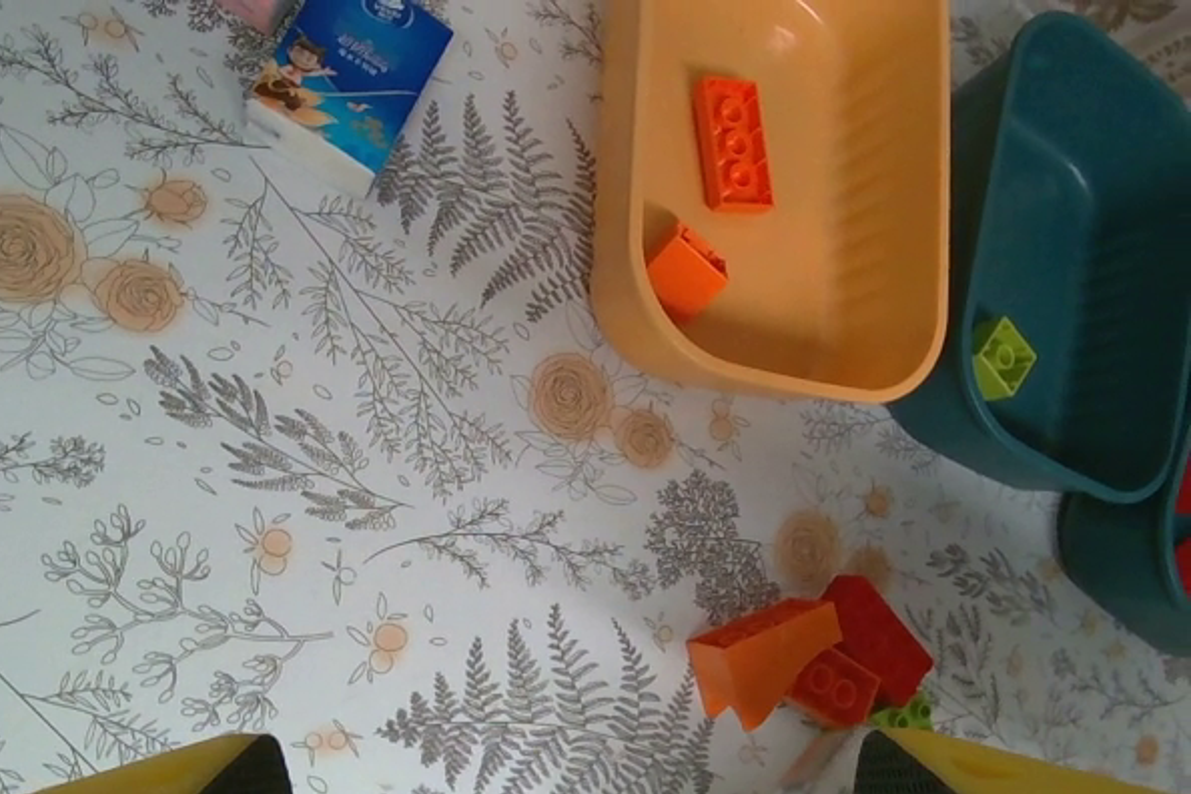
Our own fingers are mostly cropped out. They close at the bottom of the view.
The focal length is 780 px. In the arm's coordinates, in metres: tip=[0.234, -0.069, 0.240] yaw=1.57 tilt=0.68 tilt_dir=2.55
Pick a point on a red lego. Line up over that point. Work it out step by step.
Red lego: at (877, 642)
Going straight down, the gripper lands at: (324, 629)
Offset right in the image ≈ 0.259 m
Offset up in the image ≈ -0.018 m
Image right, in the arm's axes = (cos(yaw), sin(yaw)) = (cos(1.57), sin(1.57)) = (0.001, 1.000)
Image up, in the arm's axes = (-sin(yaw), cos(yaw)) = (-1.000, 0.001)
Move = offset right × image right + offset up × image up = 0.259 × (0.001, 1.000) + (-0.018) × (-1.000, 0.001) = (0.018, 0.259) m
Target = tip + move = (0.234, -0.069) + (0.018, 0.259) = (0.252, 0.190) m
Length of the move = √(0.018² + 0.259²) = 0.260 m
Already lined up (within 0.02 m)? 0.260 ≥ 0.02, so no
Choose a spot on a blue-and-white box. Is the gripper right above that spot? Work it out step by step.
Blue-and-white box: at (341, 85)
Going straight down, the gripper lands at: (324, 629)
Offset right in the image ≈ 0.000 m
Offset up in the image ≈ 0.205 m
Image right, in the arm's axes = (cos(yaw), sin(yaw)) = (cos(1.57), sin(1.57)) = (0.001, 1.000)
Image up, in the arm's axes = (-sin(yaw), cos(yaw)) = (-1.000, 0.001)
Move = offset right × image right + offset up × image up = 0.000 × (0.001, 1.000) + 0.205 × (-1.000, 0.001) = (-0.205, 0.000) m
Target = tip + move = (0.234, -0.069) + (-0.205, 0.000) = (0.029, -0.069) m
Length of the move = √((-0.205)² + 0.000²) = 0.205 m
Lined up (within 0.02 m)? 0.205 ≥ 0.02, so no
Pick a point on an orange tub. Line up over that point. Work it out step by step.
Orange tub: at (833, 305)
Going straight down, the gripper lands at: (324, 629)
Offset right in the image ≈ 0.250 m
Offset up in the image ≈ 0.153 m
Image right, in the arm's axes = (cos(yaw), sin(yaw)) = (cos(1.57), sin(1.57)) = (0.001, 1.000)
Image up, in the arm's axes = (-sin(yaw), cos(yaw)) = (-1.000, 0.001)
Move = offset right × image right + offset up × image up = 0.250 × (0.001, 1.000) + 0.153 × (-1.000, 0.001) = (-0.153, 0.250) m
Target = tip + move = (0.234, -0.069) + (-0.153, 0.250) = (0.081, 0.181) m
Length of the move = √((-0.153)² + 0.250²) = 0.293 m
Already lined up (within 0.02 m)? 0.293 ≥ 0.02, so no
